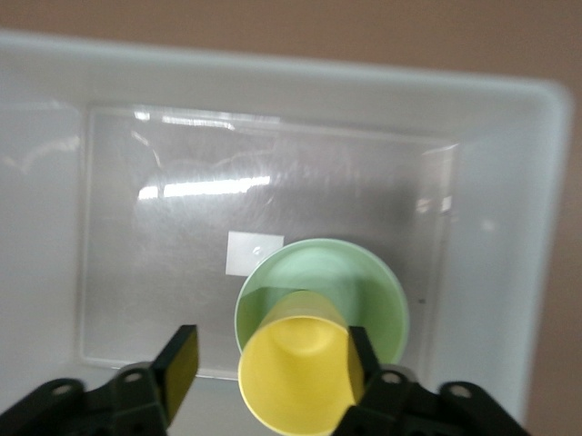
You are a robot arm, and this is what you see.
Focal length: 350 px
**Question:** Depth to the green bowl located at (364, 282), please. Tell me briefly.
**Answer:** In camera coordinates, the green bowl located at (364, 282) has a depth of 286 mm.

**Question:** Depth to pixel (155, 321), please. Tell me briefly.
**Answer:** In camera coordinates, pixel (155, 321) has a depth of 294 mm.

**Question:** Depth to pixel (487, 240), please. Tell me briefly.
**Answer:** In camera coordinates, pixel (487, 240) has a depth of 233 mm.

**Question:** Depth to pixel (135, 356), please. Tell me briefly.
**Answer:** In camera coordinates, pixel (135, 356) has a depth of 297 mm.

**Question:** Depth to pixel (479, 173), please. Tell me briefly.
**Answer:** In camera coordinates, pixel (479, 173) has a depth of 249 mm.

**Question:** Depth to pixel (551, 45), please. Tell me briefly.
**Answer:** In camera coordinates, pixel (551, 45) has a depth of 277 mm.

